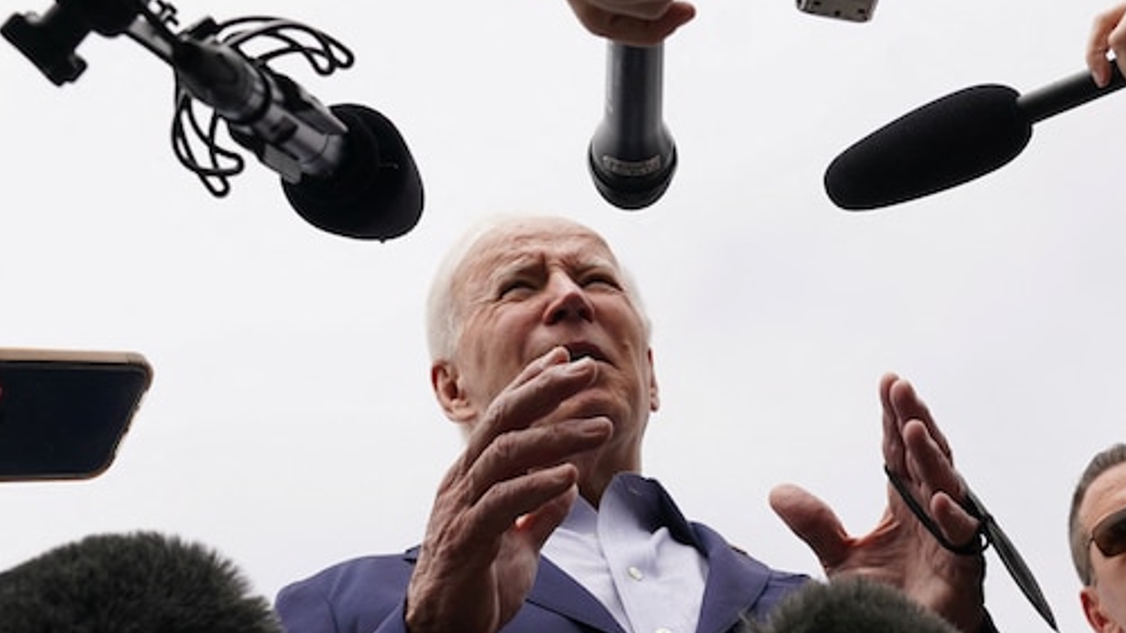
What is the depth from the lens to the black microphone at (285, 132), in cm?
53.5
